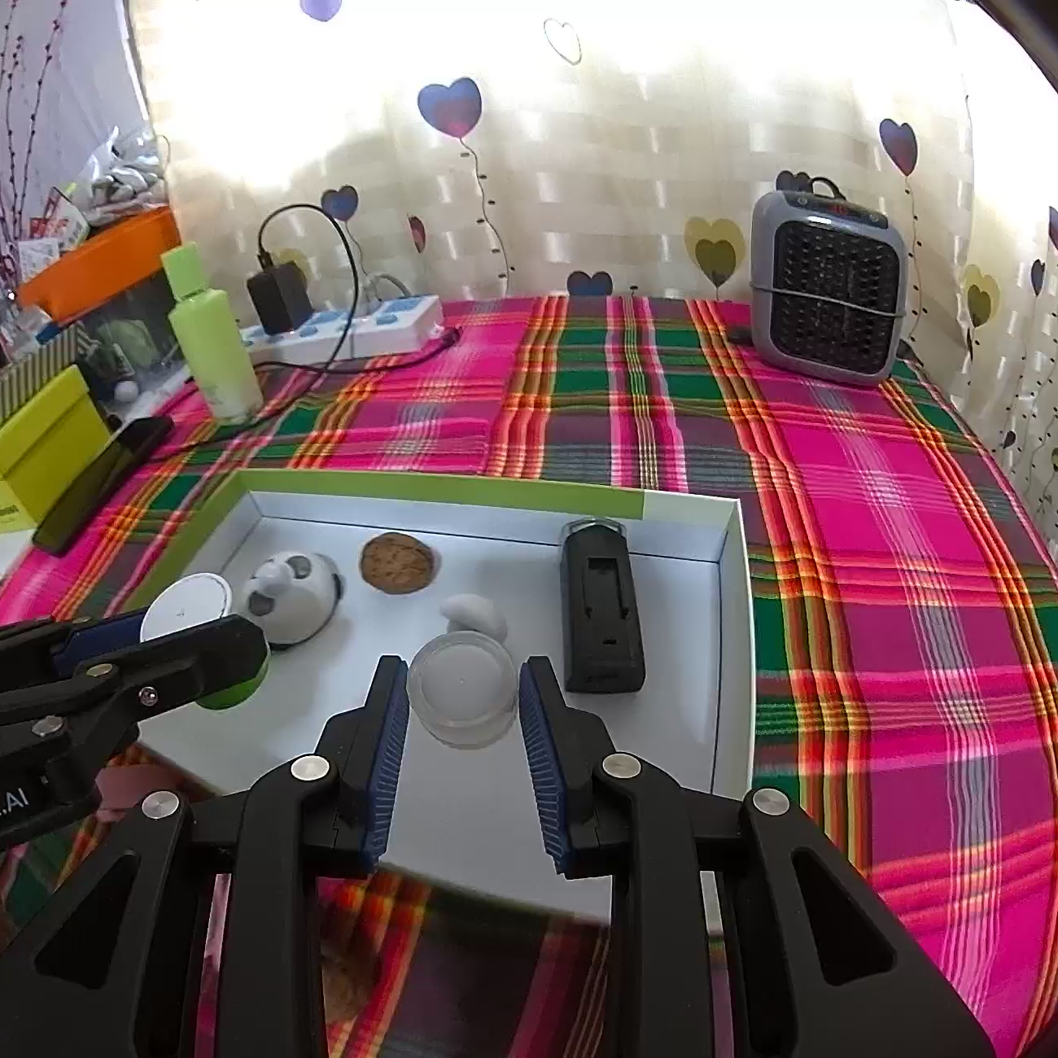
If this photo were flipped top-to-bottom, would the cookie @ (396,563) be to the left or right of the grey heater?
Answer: Left.
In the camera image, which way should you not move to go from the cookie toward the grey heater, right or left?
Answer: Left.
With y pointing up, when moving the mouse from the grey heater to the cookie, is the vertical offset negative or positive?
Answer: Negative.
